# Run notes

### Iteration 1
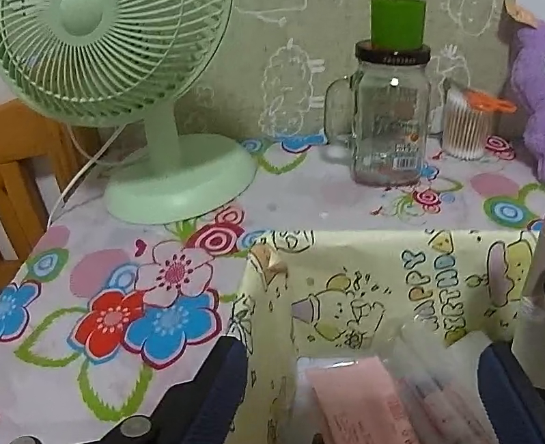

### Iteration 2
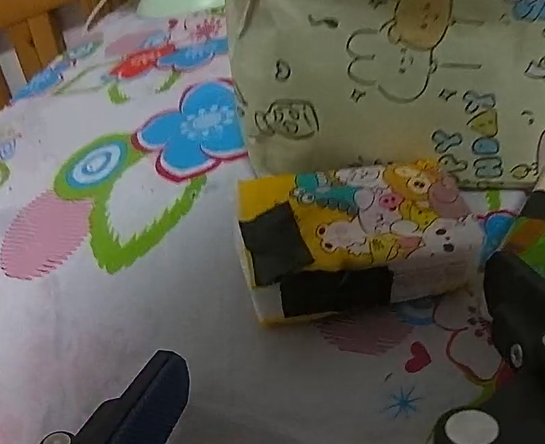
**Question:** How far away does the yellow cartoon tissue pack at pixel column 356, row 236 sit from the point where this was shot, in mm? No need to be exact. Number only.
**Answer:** 124

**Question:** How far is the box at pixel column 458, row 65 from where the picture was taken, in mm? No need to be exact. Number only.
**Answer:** 123

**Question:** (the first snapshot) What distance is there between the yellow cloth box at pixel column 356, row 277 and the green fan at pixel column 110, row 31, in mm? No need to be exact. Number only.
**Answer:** 236

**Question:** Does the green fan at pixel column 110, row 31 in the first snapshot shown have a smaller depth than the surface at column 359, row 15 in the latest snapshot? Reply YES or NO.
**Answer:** NO

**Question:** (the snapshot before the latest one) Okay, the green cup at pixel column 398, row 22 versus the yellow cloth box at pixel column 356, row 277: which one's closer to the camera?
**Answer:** yellow cloth box

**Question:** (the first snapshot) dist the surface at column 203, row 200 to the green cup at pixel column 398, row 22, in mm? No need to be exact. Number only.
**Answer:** 248

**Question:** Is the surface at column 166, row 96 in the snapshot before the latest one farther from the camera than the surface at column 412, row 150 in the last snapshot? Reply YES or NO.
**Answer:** YES

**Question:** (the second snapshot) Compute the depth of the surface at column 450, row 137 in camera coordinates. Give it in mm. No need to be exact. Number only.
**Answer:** 144

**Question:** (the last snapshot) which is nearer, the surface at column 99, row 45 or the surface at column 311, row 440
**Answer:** surface at column 311, row 440

